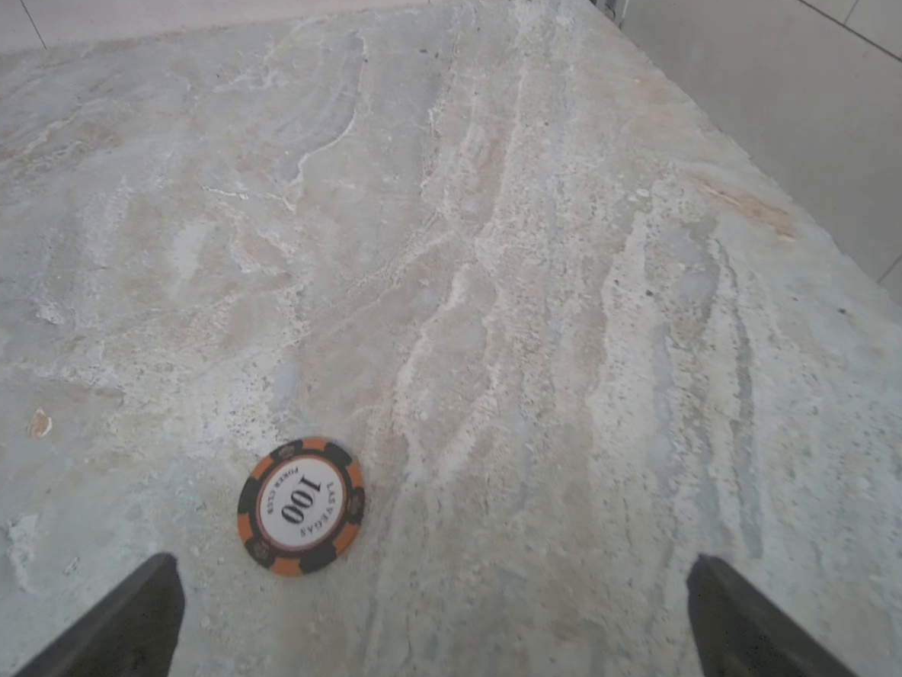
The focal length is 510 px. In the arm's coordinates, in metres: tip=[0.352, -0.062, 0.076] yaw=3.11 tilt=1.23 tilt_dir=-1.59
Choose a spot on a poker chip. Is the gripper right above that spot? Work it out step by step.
Poker chip: at (304, 498)
Going straight down, the gripper lands at: (439, 657)
Gap right in the picture ≈ -0.044 m
Gap up in the picture ≈ 0.041 m
Picture right, in the arm's axes = (cos(yaw), sin(yaw)) = (cos(3.11), sin(3.11)) = (-1.000, 0.032)
Picture up, in the arm's axes = (-sin(yaw), cos(yaw)) = (-0.032, -1.000)
Move = gap right * picture right + gap up * picture up = -0.044 * (-1.000, 0.032) + 0.041 * (-0.032, -1.000) = (0.043, -0.042) m
Goal = tip + move = (0.352, -0.062) + (0.043, -0.042) = (0.395, -0.104) m
Length of the move = sqrt(0.043^2 + (-0.042)^2) = 0.060 m
Lined up (within 0.02 m)? 0.060 >= 0.02, so no
